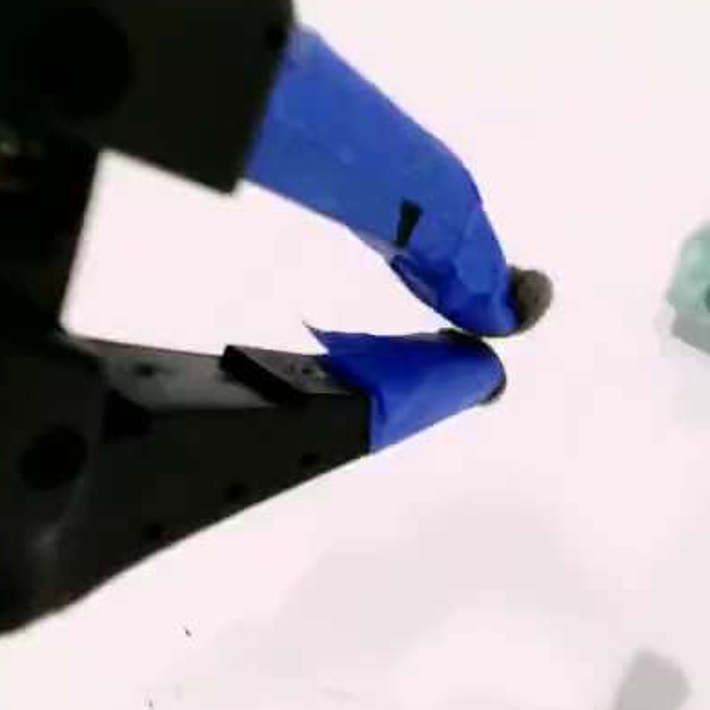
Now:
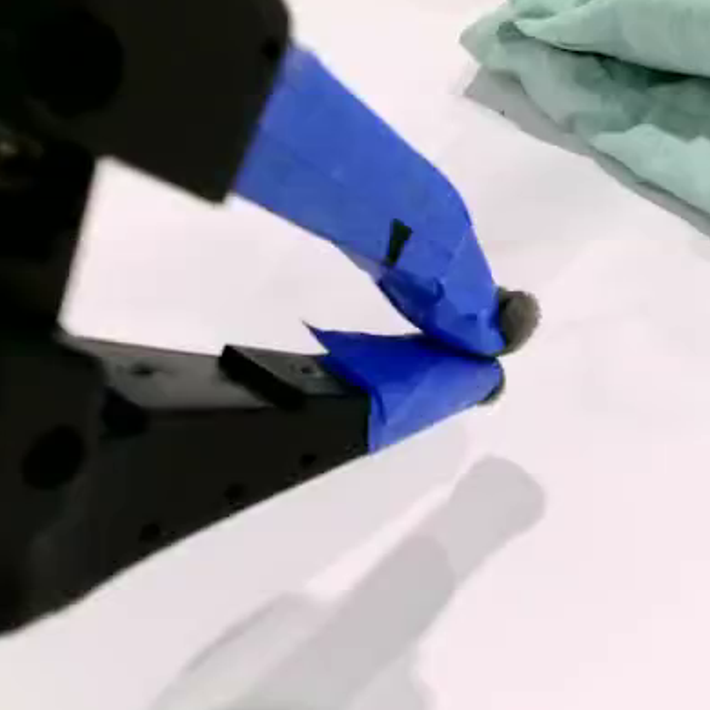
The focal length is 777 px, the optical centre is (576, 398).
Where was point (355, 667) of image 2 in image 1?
out of view
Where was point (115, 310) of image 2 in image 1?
[389, 481]
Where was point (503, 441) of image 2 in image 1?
out of view
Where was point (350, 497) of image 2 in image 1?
[708, 691]
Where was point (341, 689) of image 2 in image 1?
out of view
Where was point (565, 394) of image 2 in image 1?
out of view
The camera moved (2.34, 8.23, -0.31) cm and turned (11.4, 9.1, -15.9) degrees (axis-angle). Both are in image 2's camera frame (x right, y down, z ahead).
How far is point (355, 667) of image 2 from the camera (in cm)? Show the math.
In image 1: out of view, so can't triangulate
Depth by eye ≈ 13.1 cm
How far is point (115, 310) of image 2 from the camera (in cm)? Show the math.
In image 1: (389, 481)
Lens distortion: too large to triangulate
Depth by eye ≈ 23.3 cm
